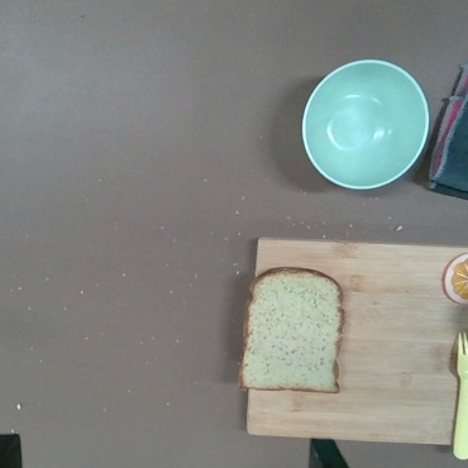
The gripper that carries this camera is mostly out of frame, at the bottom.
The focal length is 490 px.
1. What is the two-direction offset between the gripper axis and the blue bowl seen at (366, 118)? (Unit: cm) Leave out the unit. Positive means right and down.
(+18.3, -17.7)
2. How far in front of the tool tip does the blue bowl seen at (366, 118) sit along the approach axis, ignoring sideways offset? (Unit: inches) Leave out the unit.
14.1
